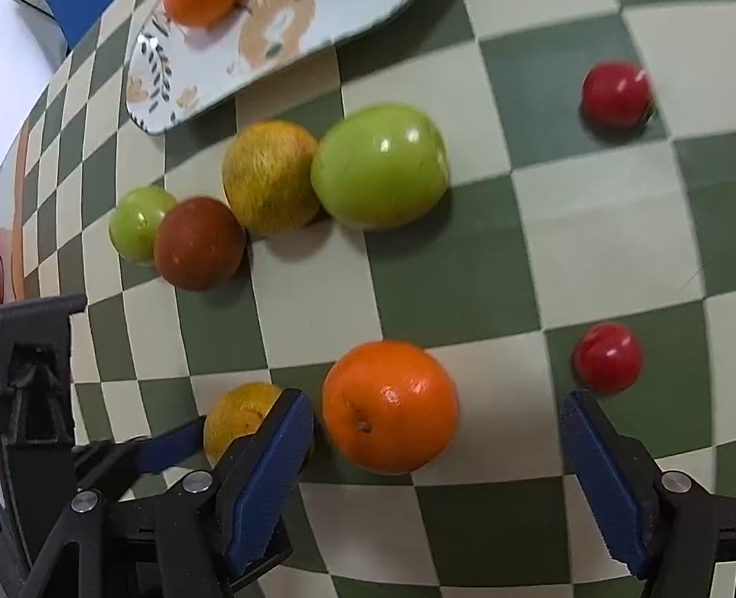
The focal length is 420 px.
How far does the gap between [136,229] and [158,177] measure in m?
0.074

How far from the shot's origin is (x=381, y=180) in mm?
162

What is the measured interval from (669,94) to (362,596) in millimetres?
348

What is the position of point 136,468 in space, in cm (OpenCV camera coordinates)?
(-11.3, 8.0, 17.0)

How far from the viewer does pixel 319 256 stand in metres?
0.231

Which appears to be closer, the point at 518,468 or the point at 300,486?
the point at 518,468

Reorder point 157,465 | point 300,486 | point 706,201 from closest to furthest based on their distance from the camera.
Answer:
point 706,201 → point 157,465 → point 300,486

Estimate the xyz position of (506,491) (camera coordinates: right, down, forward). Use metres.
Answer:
(0.067, 0.100, 0.193)

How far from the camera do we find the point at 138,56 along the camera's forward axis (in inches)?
10.81

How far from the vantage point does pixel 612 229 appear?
0.538ft

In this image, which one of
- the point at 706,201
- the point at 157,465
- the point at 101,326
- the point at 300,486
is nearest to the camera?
the point at 706,201

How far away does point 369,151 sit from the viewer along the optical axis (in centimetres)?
15.9

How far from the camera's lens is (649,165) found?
153 millimetres

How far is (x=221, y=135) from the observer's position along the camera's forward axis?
26.1cm

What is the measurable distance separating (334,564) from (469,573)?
9.2 cm

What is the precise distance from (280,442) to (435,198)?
0.120 meters

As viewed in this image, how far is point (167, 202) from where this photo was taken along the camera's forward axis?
250 mm

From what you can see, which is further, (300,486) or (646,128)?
(300,486)

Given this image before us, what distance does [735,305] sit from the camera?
0.138 meters

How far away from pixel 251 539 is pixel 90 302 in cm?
38.5

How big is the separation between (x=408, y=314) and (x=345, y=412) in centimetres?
6.1

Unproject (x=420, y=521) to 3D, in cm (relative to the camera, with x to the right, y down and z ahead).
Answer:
(2.5, 12.5, 21.5)

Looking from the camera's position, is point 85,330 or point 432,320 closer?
point 432,320
